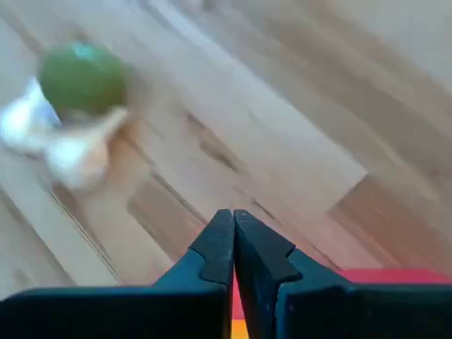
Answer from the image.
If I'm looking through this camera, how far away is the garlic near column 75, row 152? 20.1cm
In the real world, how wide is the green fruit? 5.6cm
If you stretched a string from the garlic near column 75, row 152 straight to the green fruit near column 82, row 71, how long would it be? 5.2cm
